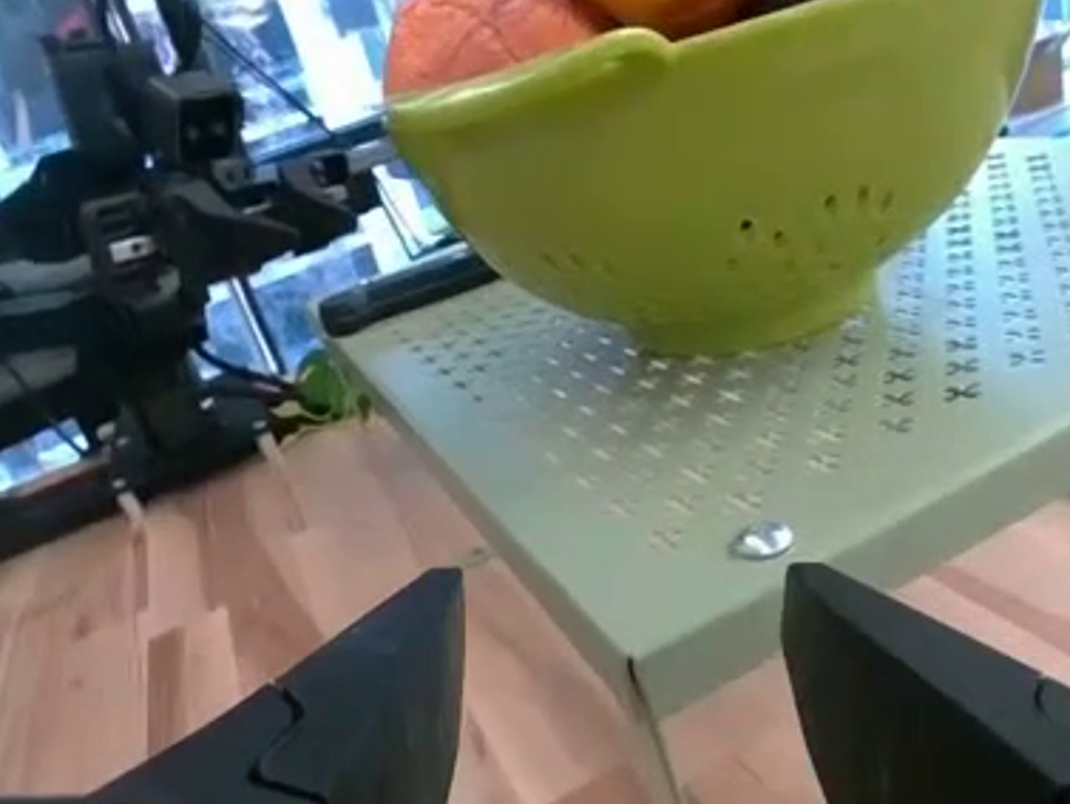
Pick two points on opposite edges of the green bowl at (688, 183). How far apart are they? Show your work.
Actual size ≈ 10.9 cm
Opposite edges: (475, 247), (1009, 102)
Size in pixels = √((1009 − 475)² + (247 − 102)²) = 553 px
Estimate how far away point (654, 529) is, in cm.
15.7
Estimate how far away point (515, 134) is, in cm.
15.8
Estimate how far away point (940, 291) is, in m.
0.214
